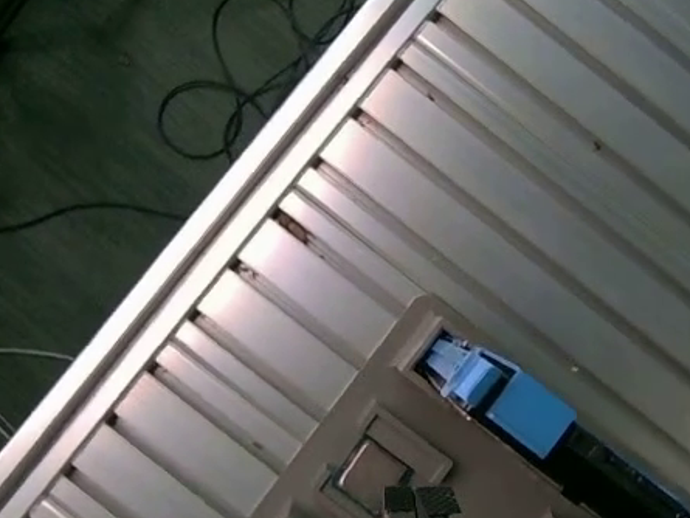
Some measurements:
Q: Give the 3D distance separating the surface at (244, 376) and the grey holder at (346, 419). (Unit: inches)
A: 2.7 inches.
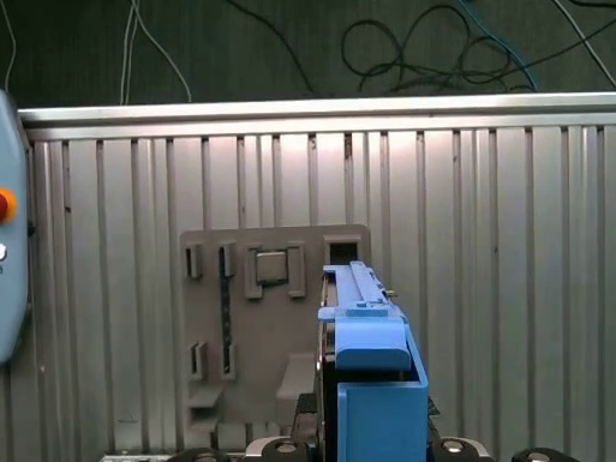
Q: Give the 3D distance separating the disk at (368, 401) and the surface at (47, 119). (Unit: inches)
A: 22.2 inches.
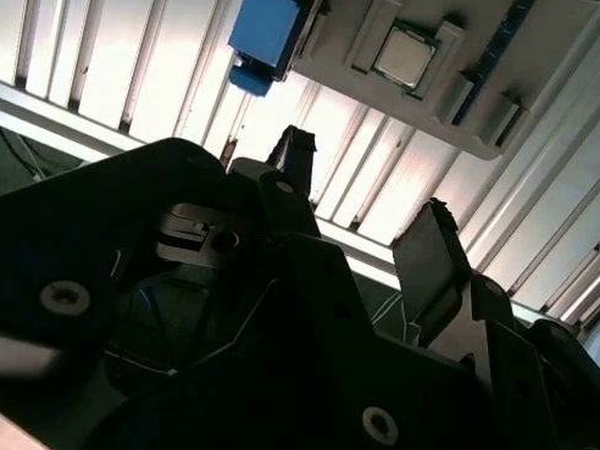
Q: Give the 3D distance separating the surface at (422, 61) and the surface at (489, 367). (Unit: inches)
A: 10.9 inches.
